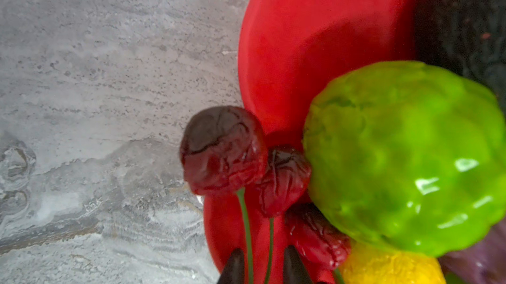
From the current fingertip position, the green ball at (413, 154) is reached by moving 0.04 meters to the right, 0.05 meters up and 0.01 meters back.
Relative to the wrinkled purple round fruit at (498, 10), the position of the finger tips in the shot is lower.
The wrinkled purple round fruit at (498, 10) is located 0.13 meters from the end effector's fingertips.
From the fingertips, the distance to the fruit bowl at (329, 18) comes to 0.10 meters.
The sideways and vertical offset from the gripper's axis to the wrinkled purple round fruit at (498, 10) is 0.09 meters to the right and 0.09 meters up.
